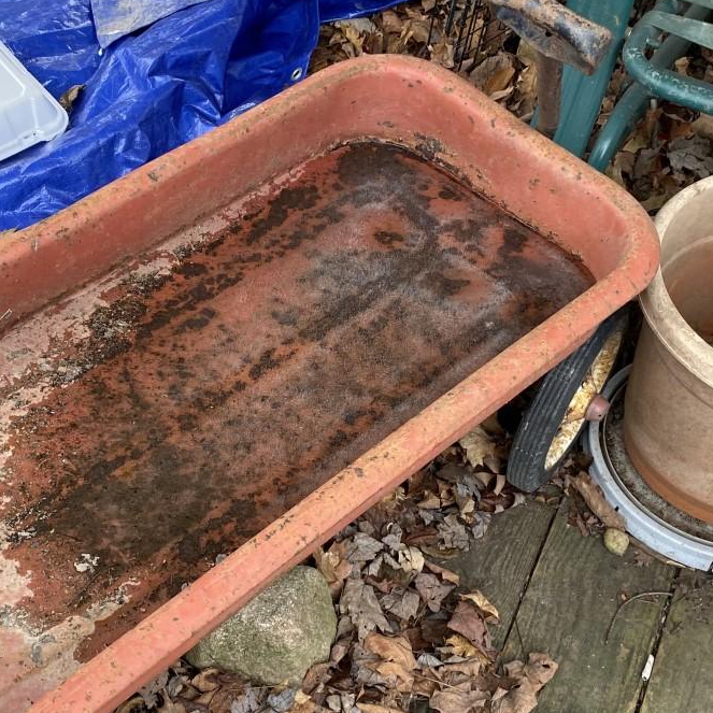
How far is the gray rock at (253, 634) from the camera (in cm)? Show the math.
Opposite edges: (197, 666), (317, 569)
Actual size ~ 37.0 cm
Size in the image = sqrt((317 - 197)**2 + (666 - 569)**2) = 154 px
Focal length ~ 950 px
Distance from the camera = focal length * actual size / size in the image = 950 * 37.0 / 154 = 228.2 cm
